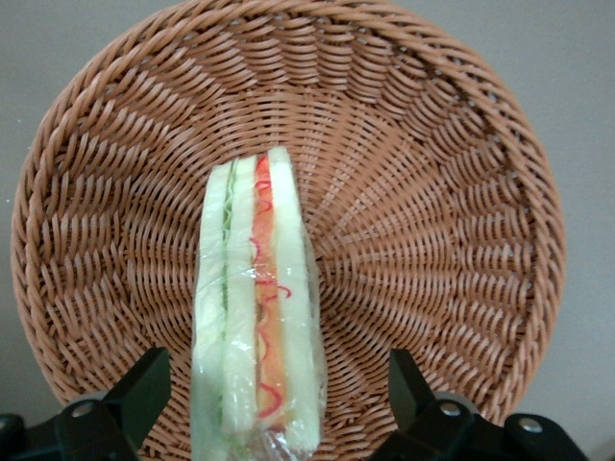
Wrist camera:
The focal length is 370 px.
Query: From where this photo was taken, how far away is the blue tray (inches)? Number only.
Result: No blue tray visible.
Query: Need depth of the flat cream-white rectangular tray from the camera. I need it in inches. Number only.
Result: Not in frame.
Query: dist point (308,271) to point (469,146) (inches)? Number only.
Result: 4.4
